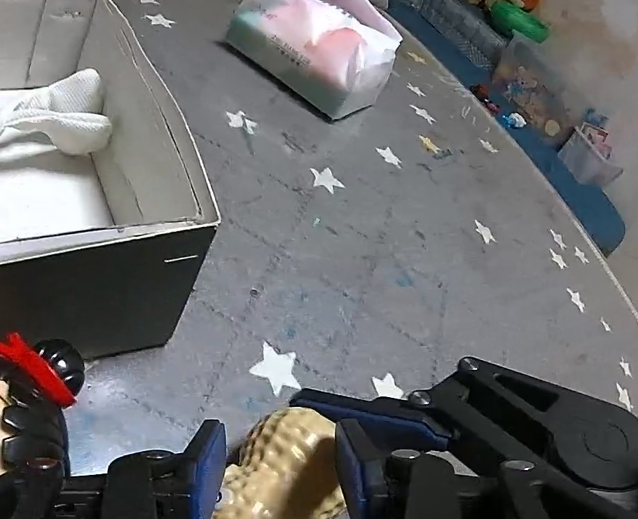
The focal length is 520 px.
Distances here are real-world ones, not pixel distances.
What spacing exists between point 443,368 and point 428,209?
0.143 metres

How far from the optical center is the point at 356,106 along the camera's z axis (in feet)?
1.370

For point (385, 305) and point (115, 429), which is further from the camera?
point (385, 305)

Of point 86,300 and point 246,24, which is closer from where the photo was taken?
point 86,300

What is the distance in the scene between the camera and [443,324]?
12.10 inches

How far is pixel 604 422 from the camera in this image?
0.541 ft

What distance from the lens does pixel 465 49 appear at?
2.027 m

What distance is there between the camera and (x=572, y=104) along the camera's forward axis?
5.573ft

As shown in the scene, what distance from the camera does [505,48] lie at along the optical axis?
1.824 metres

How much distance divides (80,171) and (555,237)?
16.97 inches

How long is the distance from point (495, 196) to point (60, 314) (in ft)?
1.336

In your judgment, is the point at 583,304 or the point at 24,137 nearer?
the point at 24,137

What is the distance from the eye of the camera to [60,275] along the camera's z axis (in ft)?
0.452

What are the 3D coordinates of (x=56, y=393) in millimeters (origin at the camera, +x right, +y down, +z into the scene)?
(-74, 37, 130)

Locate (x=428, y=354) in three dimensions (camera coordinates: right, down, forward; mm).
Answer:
(61, 52, 283)

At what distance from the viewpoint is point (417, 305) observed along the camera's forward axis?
30.7 centimetres

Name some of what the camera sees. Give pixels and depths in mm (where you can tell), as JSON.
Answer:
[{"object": "table", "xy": [384, 250], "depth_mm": 324}, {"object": "tissue pack", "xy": [314, 54], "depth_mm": 374}, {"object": "grey box", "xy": [167, 208]}]

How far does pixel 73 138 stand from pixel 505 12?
215.9 cm
